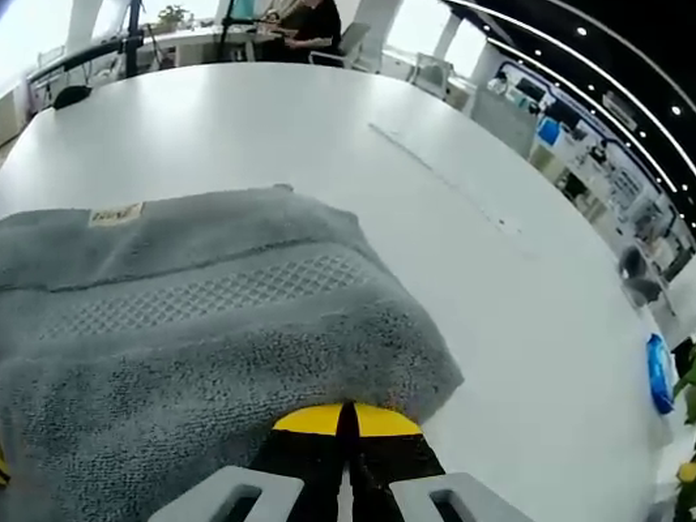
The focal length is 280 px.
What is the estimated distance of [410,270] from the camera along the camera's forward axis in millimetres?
195

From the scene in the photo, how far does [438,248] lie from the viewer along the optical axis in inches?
8.78

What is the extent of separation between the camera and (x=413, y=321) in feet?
0.401

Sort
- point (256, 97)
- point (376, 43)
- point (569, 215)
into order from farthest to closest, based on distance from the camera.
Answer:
point (376, 43)
point (569, 215)
point (256, 97)

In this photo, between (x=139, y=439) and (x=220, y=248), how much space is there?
0.335 ft

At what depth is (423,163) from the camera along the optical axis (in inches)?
13.21

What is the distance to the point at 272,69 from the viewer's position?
1.647ft

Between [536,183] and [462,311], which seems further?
[536,183]

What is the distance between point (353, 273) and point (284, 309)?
3.9 cm

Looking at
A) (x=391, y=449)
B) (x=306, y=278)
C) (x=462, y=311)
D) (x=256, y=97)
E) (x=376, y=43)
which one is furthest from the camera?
(x=376, y=43)

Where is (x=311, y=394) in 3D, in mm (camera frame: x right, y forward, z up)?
(-14, 99, -52)

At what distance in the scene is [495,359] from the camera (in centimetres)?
16.5

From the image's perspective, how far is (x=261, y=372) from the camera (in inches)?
3.87

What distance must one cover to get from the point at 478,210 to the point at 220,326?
297 mm

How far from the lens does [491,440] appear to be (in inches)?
4.89

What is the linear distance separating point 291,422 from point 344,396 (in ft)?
0.090

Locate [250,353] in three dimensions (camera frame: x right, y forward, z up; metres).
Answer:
(-0.039, 0.101, -0.036)

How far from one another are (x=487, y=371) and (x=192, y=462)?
17.5 centimetres

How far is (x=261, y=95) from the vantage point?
359 millimetres

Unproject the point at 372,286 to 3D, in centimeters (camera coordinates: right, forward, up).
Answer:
(1.2, 13.3, -1.2)

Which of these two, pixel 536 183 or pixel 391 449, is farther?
pixel 536 183

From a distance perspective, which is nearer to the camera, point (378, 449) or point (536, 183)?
point (378, 449)

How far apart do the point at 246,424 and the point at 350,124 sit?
0.371 metres
